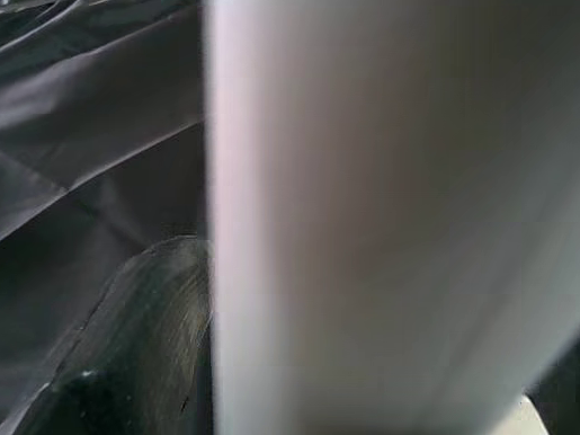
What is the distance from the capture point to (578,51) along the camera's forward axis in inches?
2.27

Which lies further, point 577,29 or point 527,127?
point 527,127

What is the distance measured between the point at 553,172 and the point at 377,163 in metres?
0.034

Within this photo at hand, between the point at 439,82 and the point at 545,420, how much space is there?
61 millimetres

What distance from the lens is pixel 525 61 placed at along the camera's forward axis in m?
0.064

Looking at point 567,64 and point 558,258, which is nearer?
point 567,64

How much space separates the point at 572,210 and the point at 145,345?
0.085 metres

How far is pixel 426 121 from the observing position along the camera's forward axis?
8.5 cm

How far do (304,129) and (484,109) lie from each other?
35 mm

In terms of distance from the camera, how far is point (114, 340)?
0.062 metres

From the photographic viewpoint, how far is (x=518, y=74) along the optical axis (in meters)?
0.071

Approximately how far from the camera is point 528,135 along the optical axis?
8.2 centimetres

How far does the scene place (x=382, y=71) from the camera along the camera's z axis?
5.7 centimetres

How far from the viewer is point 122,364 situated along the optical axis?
0.204 feet

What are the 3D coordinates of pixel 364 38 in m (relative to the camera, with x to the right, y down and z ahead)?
(0.010, -0.023, 0.059)

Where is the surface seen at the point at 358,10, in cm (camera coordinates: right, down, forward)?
(0.9, -2.8, 6.0)

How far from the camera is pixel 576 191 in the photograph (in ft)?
0.295

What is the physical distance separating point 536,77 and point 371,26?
30 millimetres

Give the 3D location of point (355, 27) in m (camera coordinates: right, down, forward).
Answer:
(0.009, -0.026, 0.060)

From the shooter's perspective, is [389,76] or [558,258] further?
[558,258]

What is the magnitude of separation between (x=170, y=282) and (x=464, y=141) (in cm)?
5.9
